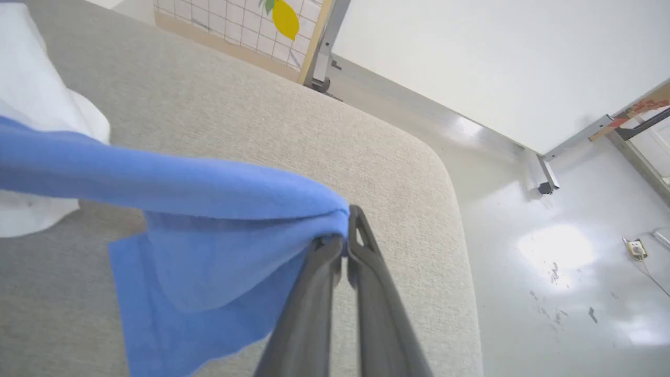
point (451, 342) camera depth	0.247 m.
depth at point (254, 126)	0.276 m.
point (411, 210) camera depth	0.311 m.
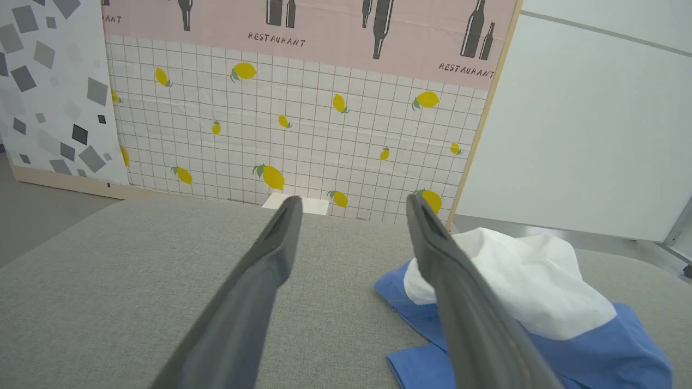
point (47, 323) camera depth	0.240 m.
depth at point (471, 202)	1.191 m.
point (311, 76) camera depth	0.840 m.
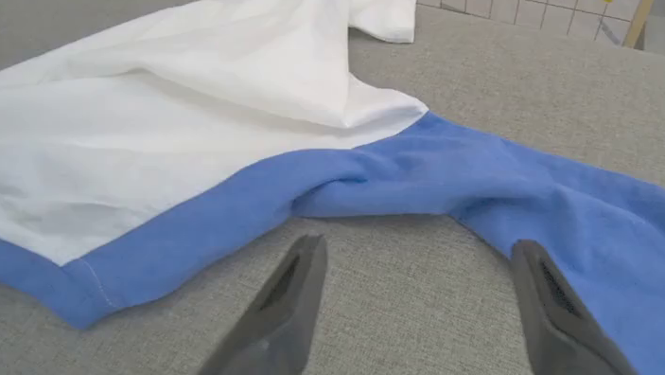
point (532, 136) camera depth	0.268 m.
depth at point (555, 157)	0.243 m.
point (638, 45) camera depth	0.784 m.
